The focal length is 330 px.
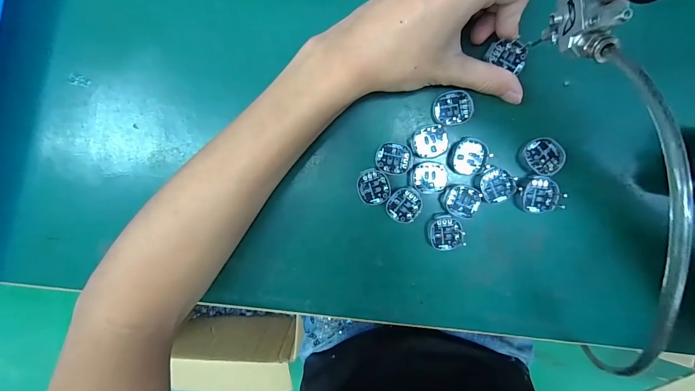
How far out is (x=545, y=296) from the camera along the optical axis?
26.1 centimetres

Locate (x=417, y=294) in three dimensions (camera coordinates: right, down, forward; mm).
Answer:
(58, 82, 272)

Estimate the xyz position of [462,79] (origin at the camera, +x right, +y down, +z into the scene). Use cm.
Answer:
(8.1, -8.1, 23.0)

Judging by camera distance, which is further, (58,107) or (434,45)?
(58,107)

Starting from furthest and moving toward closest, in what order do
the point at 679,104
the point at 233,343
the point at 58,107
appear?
the point at 233,343, the point at 58,107, the point at 679,104

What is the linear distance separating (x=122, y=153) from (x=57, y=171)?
0.215 feet

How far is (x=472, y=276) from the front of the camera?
265mm

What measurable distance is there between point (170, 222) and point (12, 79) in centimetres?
20.9

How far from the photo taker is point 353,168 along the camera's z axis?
0.833 ft

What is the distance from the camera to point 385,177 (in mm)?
254

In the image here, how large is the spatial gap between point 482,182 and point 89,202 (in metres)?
0.33

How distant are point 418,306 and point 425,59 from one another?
190 millimetres

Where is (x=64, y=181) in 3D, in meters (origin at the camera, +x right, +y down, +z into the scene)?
(-0.245, -0.012, 0.285)

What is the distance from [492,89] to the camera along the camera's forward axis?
23.5 centimetres

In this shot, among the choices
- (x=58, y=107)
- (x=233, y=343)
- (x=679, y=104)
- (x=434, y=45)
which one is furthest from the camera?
(x=233, y=343)

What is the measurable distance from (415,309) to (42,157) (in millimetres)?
343

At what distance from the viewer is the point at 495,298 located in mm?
266

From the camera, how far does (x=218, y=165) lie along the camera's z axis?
0.21 m

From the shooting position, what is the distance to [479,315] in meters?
0.27

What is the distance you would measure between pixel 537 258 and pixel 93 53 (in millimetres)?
394

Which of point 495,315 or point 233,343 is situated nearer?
point 495,315

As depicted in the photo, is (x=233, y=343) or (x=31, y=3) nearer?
(x=31, y=3)

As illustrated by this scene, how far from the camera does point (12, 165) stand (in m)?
0.29
